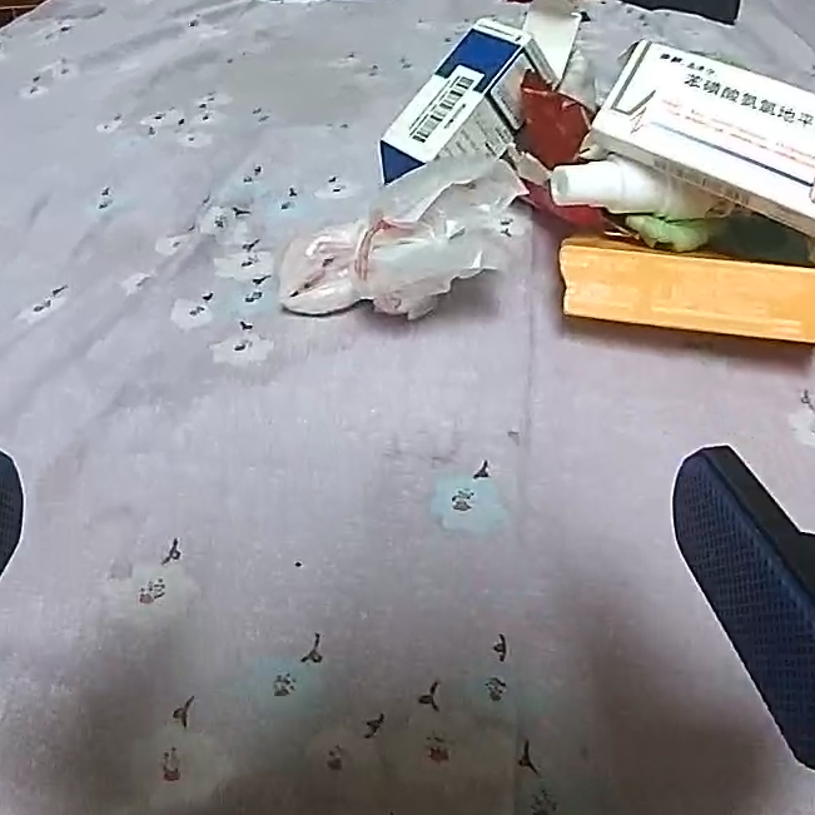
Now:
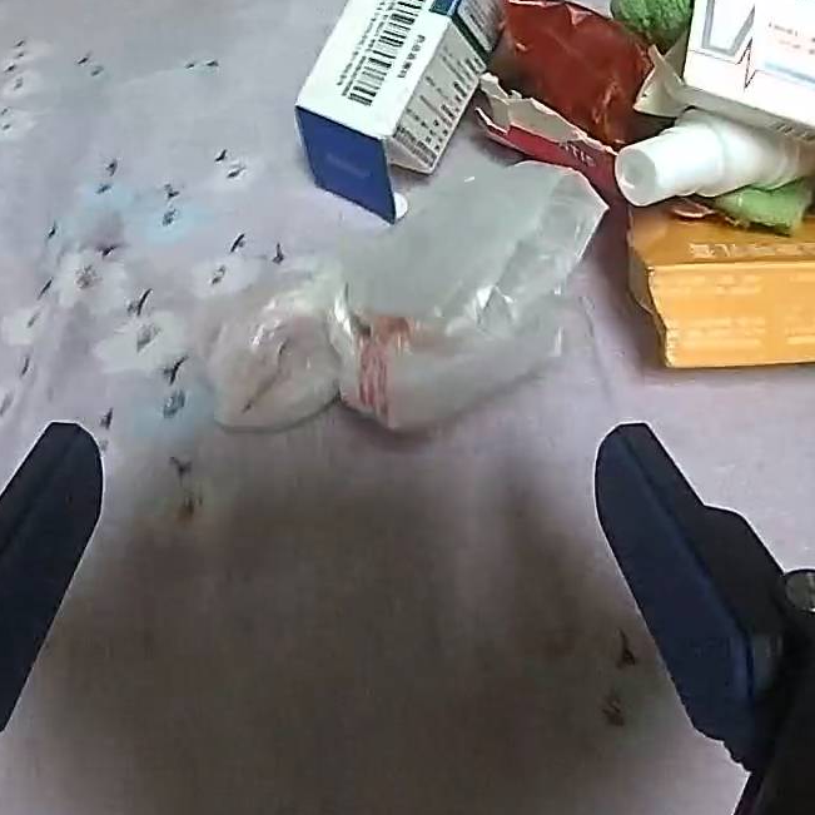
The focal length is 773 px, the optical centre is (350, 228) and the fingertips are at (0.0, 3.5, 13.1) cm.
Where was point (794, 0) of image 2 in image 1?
[686, 87]
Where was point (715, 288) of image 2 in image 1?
[604, 264]
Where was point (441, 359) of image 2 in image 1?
[405, 239]
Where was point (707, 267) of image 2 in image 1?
[600, 250]
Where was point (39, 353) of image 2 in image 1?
[175, 258]
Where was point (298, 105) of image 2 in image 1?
[382, 140]
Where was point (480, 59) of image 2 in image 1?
[507, 131]
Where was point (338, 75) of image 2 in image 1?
[409, 124]
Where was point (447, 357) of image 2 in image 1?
[403, 244]
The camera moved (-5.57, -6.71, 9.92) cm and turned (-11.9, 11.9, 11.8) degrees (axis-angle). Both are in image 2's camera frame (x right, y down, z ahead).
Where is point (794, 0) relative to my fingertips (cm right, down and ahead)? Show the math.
Same point in image 1: (686, 87)
Lens distortion: too large to triangulate
Depth ~ 15.4 cm
Right of the camera ~ 10.4 cm
Down from the camera ~ -5.4 cm
Offset = (right, down, depth) - fingertips = (10.4, -5.4, 15.4) - (0.0, 3.5, 13.1) = (10.4, -8.9, 2.3) cm
Would the fingertips close on that exact spot? no
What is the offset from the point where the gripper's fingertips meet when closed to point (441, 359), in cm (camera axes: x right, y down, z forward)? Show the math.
Same point in image 1: (405, 239)
Lens distortion: small
Without the rotation = (405, 239) rotated by (11.9, -11.9, -11.8) degrees = (228, 82)
Shift in y = 82 - 359 = -277 px
Pixels from centre = 82 - 228 = -146 px
Depth = (focal length * move down - pixels from centre * move ahead) / shift = (773 * (-6.71) - (-146) * 9.92) / (-277) = (-5186.83 - (-1448.32)) / (-277) = -3738.51 / (-277) = 13.5 cm
Right of the camera = (x - centre x) * depth / focal length = (441 - 350) * 13.5 / 773 = 1.6 cm
Down from the camera = (y - centre y) * depth / focal length = (359 - 228) * 13.5 / 773 = 2.3 cm
Offset = (right, down, depth) - fingertips = (1.6, 2.3, 13.5) - (0.0, 3.5, 13.1) = (1.6, -1.2, 0.4) cm
Would the fingertips close on that exact spot? maybe
